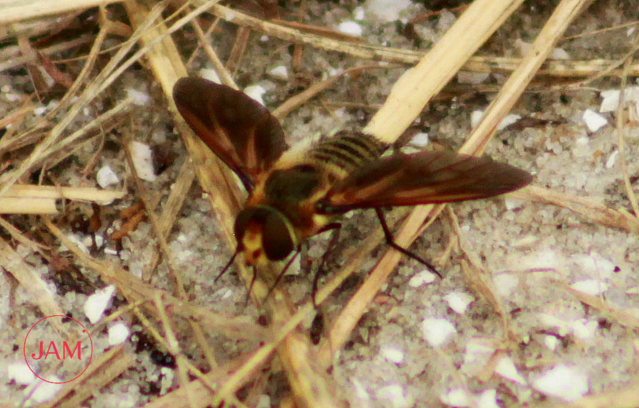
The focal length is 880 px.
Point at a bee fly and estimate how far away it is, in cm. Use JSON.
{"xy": [321, 174], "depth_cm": 6.0}
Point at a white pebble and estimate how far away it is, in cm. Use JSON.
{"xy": [562, 383], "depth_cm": 5.7}
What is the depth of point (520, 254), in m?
0.062
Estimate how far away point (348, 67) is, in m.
0.070
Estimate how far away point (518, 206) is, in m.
0.063
